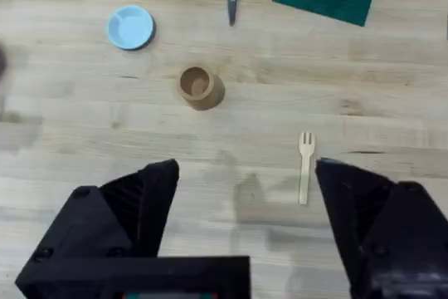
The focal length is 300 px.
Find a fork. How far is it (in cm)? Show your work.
Location: (306, 139)
Opposite edges: (306, 132), (306, 203)
Apparent size = 203 − 132 = 71 px
Real size ≈ 11.1 cm
Depth = focal length × real size ÷ apparent size = 300 × 11.1 ÷ 71 = 46.9 cm
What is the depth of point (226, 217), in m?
0.470
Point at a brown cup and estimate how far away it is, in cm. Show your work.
Location: (200, 85)
Opposite edges: (182, 70), (216, 104)
Apparent size = √((216 − 182)² + (104 − 70)²) = 48 px
Real size ≈ 7.3 cm
Depth = focal length × real size ÷ apparent size = 300 × 7.3 ÷ 48 = 45.6 cm
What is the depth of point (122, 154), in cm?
49.3
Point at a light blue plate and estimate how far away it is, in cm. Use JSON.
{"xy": [131, 24], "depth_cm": 52.1}
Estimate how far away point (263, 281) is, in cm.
45.4
